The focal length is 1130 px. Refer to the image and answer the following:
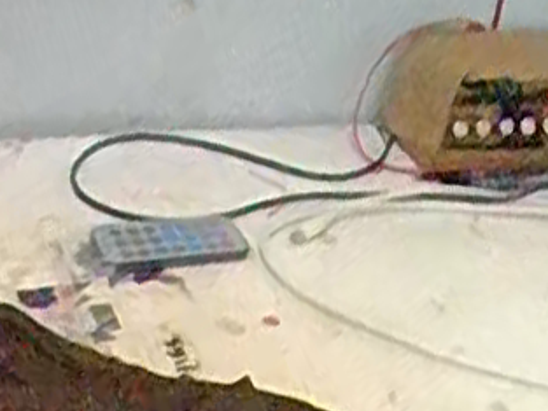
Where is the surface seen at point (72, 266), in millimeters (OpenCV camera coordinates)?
(-107, 33, 598)

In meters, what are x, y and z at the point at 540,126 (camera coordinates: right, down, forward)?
(0.181, -0.054, 0.777)

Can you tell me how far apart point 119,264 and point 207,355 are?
7.8cm

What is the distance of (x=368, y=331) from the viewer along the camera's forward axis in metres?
0.60

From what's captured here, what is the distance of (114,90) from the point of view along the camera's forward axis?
75.8 centimetres

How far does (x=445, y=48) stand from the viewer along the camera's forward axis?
2.542ft

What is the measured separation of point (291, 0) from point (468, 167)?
0.546 feet

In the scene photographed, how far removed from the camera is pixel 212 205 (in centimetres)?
66.2

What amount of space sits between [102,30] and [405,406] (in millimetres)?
311

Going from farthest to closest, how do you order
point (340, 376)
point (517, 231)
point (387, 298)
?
point (517, 231), point (387, 298), point (340, 376)

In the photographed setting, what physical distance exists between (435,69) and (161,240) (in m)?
0.25

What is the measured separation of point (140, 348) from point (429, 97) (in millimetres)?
301

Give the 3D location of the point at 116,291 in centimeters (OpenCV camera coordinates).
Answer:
(-8.2, 4.5, 58.7)

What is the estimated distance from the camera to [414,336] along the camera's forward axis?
0.60 meters

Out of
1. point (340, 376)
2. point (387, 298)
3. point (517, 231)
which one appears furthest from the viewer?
point (517, 231)

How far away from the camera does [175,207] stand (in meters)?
0.66

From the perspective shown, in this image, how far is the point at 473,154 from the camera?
2.492 ft

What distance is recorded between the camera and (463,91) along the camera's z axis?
2.486 feet

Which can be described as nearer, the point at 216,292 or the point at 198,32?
the point at 216,292

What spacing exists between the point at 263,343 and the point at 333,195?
6.10 inches

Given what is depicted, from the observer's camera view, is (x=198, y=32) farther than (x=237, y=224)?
Yes

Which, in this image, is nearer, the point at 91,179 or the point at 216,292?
the point at 216,292

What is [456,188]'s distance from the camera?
74.0 centimetres
